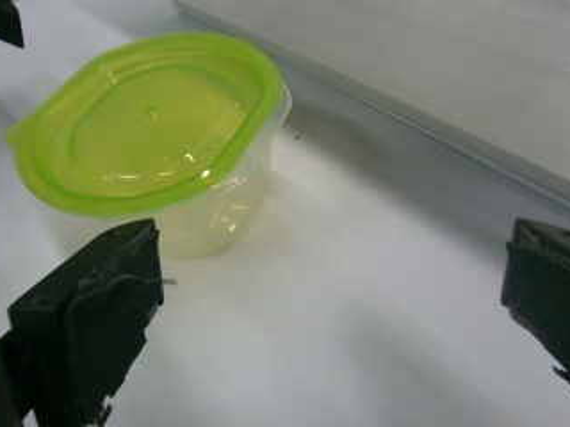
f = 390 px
**Compare the depth of point 111,258 and point 225,296; which is closer to the camera?**
Pretty sure it's point 111,258.

**how far past point 273,70 is point 18,118, depth-wise**
Around 11.6 centimetres, I think.

**Relative to the camera, is point 439,258 nearer than point 296,61?**
Yep

**What distance separates point 303,278 from the camera?**
The camera is 17.1 centimetres from point 303,278.

**Tell me the distance between point 273,70 and point 225,296.**
Roughly 10.0 centimetres.

